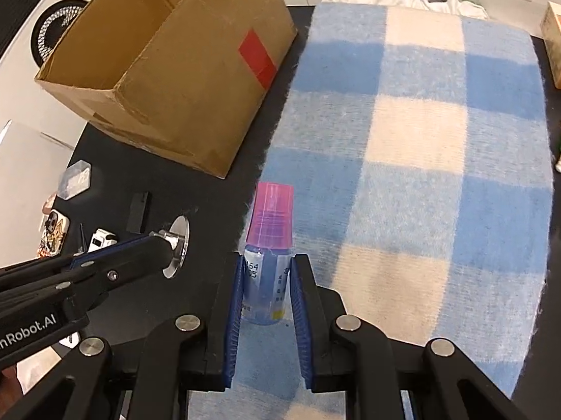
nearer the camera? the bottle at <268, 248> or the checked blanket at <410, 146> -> The bottle, it seems.
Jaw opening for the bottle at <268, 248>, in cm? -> Something like 1.7 cm.
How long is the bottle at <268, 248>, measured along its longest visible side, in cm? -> I make the bottle at <268, 248> about 5.6 cm.
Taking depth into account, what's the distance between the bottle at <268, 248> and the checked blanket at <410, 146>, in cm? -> Straight line: 30.7 cm.
